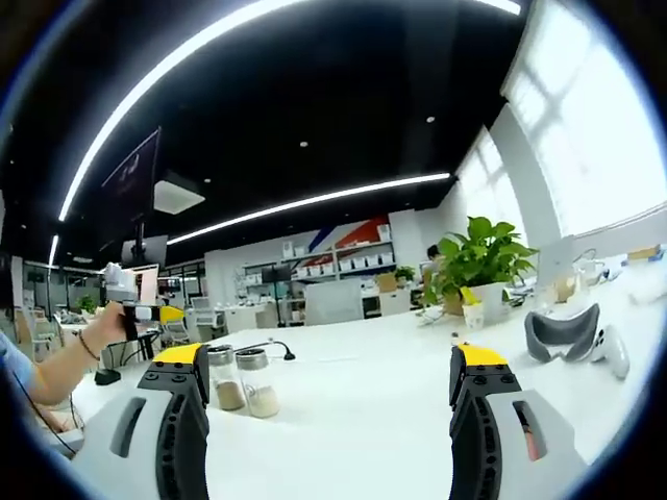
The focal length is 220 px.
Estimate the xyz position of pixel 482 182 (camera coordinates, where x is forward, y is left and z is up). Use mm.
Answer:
(2842, -2445, 1083)

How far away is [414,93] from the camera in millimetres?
1815

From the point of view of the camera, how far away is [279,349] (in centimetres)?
76.9

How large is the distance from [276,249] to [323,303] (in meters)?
4.389

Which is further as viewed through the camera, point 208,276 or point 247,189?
point 208,276

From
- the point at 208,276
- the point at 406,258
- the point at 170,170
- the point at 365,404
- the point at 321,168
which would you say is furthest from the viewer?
the point at 208,276

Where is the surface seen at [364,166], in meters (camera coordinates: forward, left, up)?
(3.326, -0.526, 1.337)

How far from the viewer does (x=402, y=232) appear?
5356mm

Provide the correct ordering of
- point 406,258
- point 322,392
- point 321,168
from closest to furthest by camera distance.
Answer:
point 322,392 → point 321,168 → point 406,258

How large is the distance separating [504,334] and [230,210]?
4.550 m

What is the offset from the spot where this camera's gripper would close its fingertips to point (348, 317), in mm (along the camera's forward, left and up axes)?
(1397, -112, -432)

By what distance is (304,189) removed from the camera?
3.803 m

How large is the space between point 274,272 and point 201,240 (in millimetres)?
2692

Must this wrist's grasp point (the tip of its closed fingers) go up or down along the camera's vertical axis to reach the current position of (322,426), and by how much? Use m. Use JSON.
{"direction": "down", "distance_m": 0.216}

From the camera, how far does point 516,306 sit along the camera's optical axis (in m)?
0.597

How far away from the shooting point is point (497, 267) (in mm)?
559

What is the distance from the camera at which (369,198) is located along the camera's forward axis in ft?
15.747

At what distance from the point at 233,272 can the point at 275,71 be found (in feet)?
17.646

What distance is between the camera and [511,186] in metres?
2.068

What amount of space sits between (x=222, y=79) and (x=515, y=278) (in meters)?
2.339

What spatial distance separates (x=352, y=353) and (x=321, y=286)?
3.662 feet

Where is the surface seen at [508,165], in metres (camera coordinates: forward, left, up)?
(1.997, -2.282, 1.091)

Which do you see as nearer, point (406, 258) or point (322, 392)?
point (322, 392)

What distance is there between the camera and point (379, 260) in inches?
207.67

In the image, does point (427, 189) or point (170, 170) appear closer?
point (170, 170)

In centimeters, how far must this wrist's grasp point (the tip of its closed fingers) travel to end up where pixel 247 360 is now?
26.3

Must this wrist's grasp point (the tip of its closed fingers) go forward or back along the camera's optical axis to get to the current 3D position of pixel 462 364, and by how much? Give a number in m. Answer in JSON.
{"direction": "back", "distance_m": 0.048}
